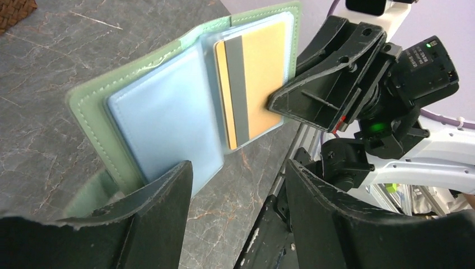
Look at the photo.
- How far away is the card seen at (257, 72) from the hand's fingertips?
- approx. 0.065 metres
